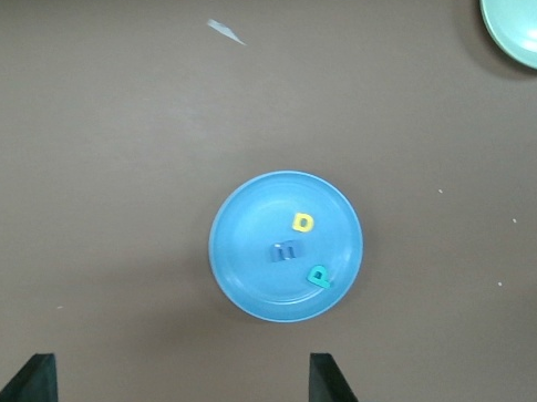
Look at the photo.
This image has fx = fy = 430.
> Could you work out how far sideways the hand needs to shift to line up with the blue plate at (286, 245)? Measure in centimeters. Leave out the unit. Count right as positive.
10.8
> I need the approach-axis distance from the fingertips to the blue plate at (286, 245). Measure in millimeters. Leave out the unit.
403
